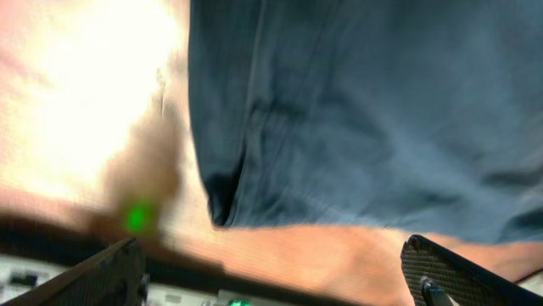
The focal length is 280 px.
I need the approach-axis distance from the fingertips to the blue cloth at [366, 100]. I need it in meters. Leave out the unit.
0.125
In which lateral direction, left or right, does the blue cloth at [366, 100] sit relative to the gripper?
right
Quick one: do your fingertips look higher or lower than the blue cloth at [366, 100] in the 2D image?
lower
